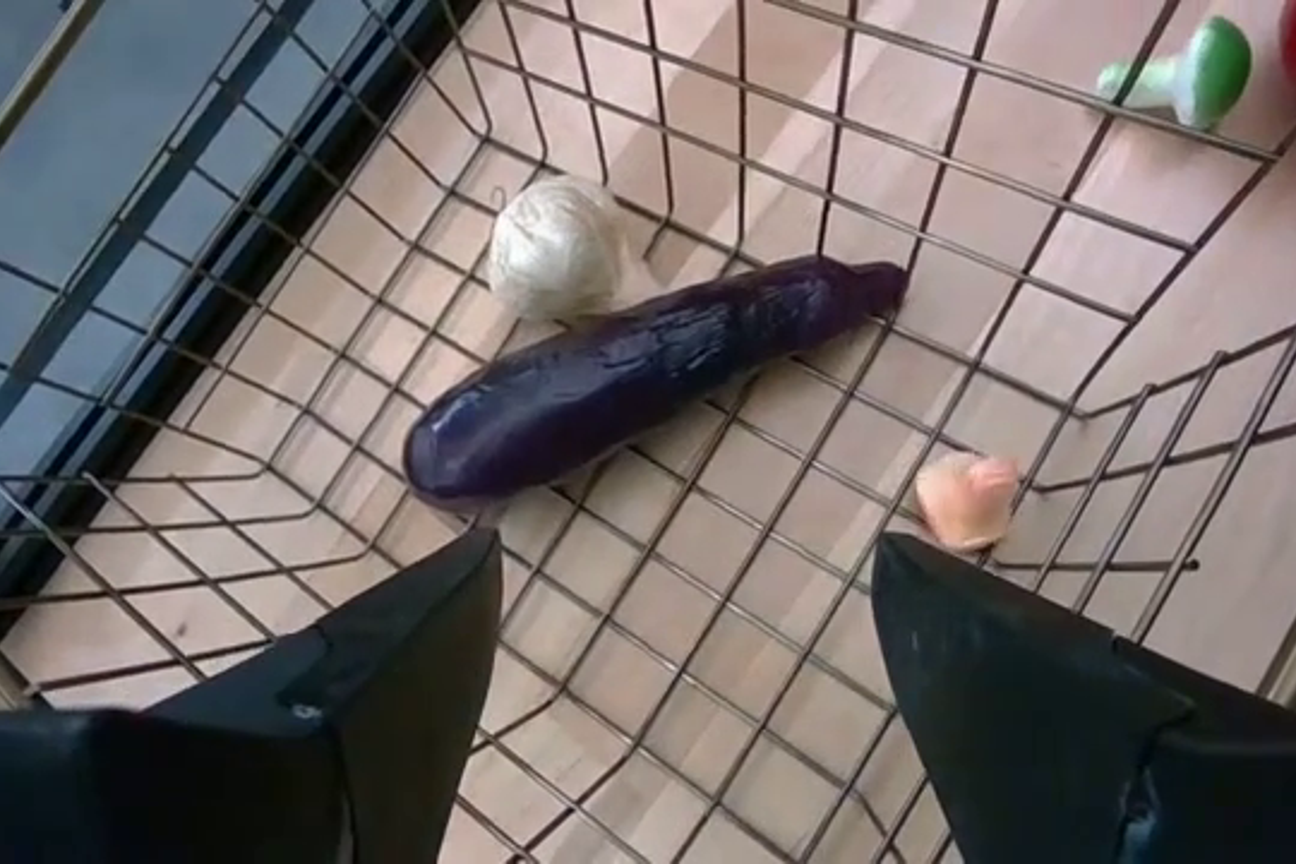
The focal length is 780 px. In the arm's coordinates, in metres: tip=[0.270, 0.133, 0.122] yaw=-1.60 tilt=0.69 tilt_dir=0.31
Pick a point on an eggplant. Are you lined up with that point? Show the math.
Eggplant: pixel (646, 378)
Going straight down, the gripper lands at: (772, 630)
Error right in the picture ≈ -0.029 m
Error up in the picture ≈ 0.070 m
Picture right, in the arm's axes = (cos(yaw), sin(yaw)) = (cos(-1.60), sin(-1.60)) = (-0.029, -1.000)
Picture up, in the arm's axes = (-sin(yaw), cos(yaw)) = (1.000, -0.029)
Move = error right × picture right + error up × picture up = -0.029 × (-0.029, -1.000) + 0.070 × (1.000, -0.029) = (0.071, 0.027) m
Target = tip + move = (0.270, 0.133) + (0.071, 0.027) = (0.341, 0.160) m
Distance to move = √(0.071² + 0.027²) = 0.076 m
Lined up (within 0.02 m)? 0.076 ≥ 0.02, so no
